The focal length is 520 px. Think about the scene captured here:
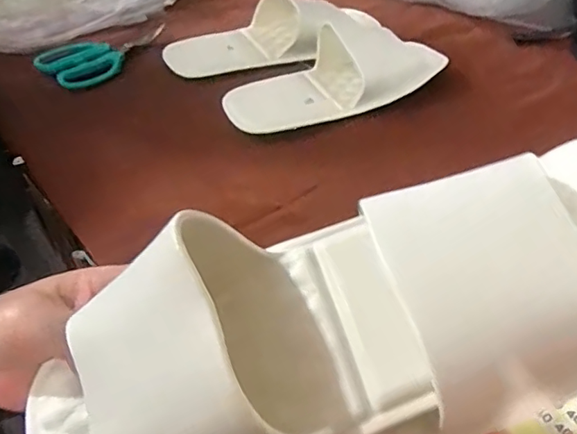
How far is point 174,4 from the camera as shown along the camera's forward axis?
2.436ft

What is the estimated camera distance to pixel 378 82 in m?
0.572

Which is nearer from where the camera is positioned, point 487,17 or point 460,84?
point 460,84

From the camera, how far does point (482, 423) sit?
0.689 ft

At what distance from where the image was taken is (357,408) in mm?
210

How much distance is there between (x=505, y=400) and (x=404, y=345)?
0.154 ft

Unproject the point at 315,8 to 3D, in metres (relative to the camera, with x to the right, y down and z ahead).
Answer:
(0.035, -0.256, 0.653)

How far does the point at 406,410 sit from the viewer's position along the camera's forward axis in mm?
205

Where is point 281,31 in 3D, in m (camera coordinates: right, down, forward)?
(-0.006, -0.241, 0.694)

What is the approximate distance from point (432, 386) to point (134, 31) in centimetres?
64.4

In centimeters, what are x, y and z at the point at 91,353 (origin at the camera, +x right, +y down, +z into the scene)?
(-8.9, 6.2, 24.4)

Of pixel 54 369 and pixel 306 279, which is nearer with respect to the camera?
pixel 306 279

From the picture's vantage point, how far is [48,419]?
0.273m

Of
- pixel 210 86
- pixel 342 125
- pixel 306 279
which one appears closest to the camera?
pixel 306 279

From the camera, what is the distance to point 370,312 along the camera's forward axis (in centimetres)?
22.5

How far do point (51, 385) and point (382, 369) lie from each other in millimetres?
177

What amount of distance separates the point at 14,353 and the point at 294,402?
0.148 meters

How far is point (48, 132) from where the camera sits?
0.676 metres

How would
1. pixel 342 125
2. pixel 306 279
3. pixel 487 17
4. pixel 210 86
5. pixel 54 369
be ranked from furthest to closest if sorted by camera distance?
pixel 487 17
pixel 210 86
pixel 342 125
pixel 54 369
pixel 306 279

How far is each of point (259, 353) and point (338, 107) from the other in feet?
1.204

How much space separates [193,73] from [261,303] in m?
0.449

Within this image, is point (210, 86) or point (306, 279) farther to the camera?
point (210, 86)

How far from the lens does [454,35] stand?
0.713 metres
